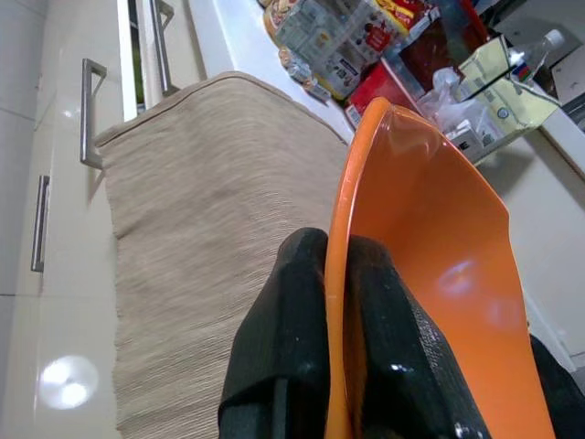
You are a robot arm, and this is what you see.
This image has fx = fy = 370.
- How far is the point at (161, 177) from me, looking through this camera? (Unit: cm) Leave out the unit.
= 29.6
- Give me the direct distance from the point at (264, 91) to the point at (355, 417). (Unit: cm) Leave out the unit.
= 32.0
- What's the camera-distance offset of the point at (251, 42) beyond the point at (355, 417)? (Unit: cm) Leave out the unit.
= 34.5
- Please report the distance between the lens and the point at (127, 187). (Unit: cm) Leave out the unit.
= 30.9
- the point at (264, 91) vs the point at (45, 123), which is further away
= point at (45, 123)
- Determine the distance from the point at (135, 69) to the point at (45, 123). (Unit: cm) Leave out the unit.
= 49.0
